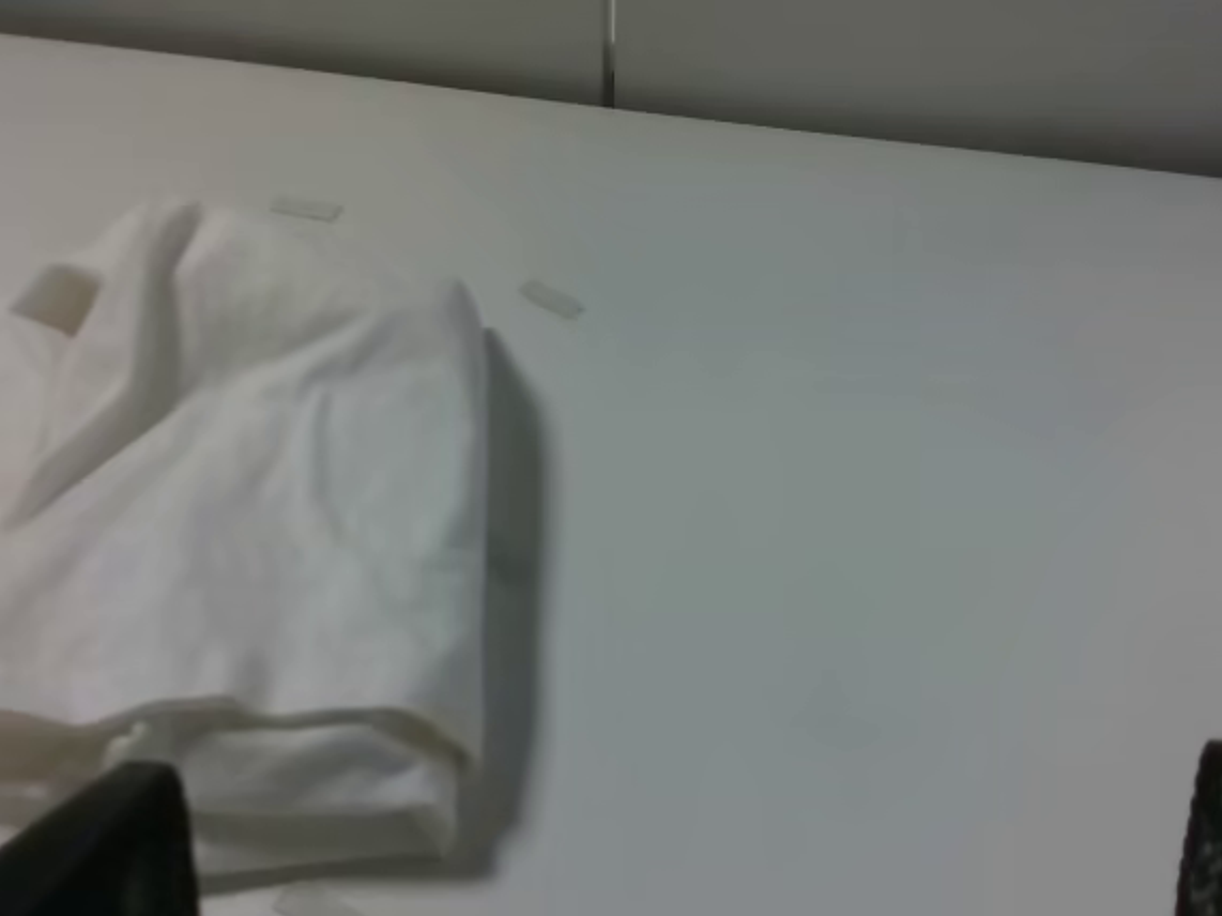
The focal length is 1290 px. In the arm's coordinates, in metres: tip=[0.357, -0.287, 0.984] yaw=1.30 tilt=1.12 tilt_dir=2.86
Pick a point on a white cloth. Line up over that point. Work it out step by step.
White cloth: at (225, 433)
Spot straight below the gripper: below the image
Offset right in the image ≈ -0.129 m
Offset up in the image ≈ 0.233 m
Image right, in the arm's axes = (cos(yaw), sin(yaw)) = (cos(1.30), sin(1.30)) = (0.267, 0.964)
Image up, in the arm's axes = (-sin(yaw), cos(yaw)) = (-0.964, 0.267)
Move = offset right · image right + offset up · image up = -0.129 · (0.267, 0.964) + 0.233 · (-0.964, 0.267) = (-0.259, -0.062) m
New position = tip + move = (0.357, -0.287) + (-0.259, -0.062) = (0.098, -0.349) m
Distance to move = √((-0.259)² + (-0.062)²) = 0.266 m
Lined up to begin with (within 0.02 m)? 0.266 ≥ 0.02, so no
